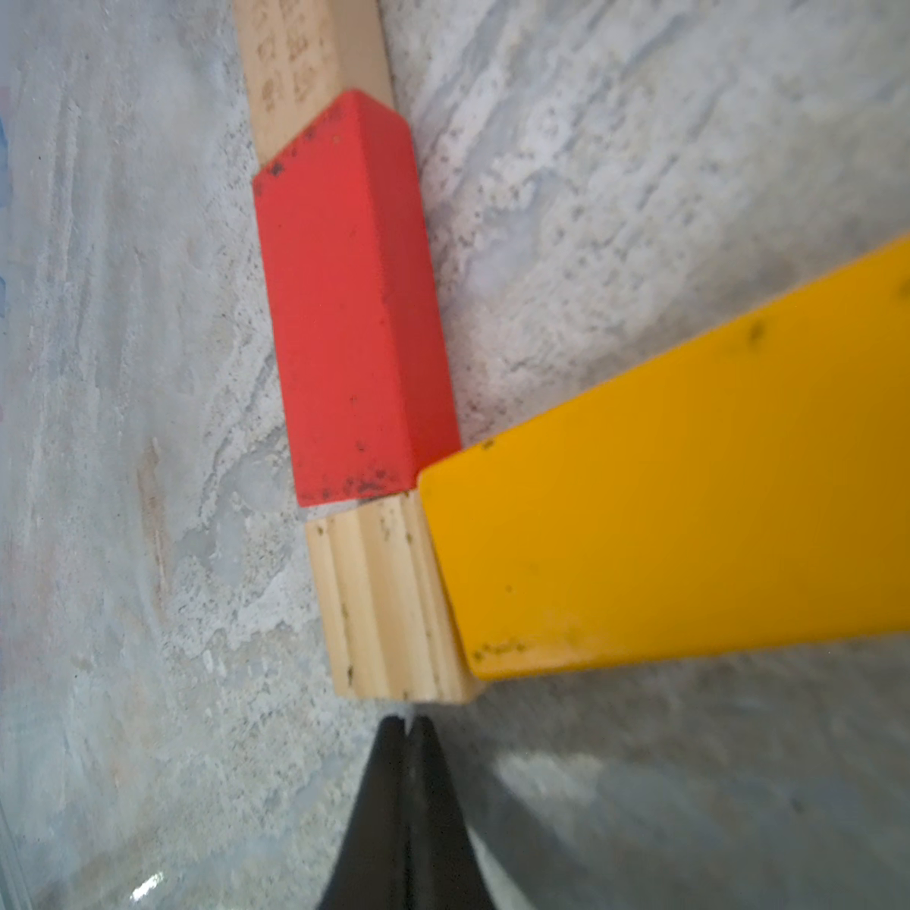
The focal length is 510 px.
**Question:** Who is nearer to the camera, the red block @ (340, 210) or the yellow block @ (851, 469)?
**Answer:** The yellow block.

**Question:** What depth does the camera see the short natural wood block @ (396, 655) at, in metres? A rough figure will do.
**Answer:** 0.08 metres.

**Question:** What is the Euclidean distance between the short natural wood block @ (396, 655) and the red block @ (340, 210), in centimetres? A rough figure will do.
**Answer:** 7 centimetres.

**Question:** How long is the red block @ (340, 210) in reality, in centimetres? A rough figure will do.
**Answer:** 6 centimetres.

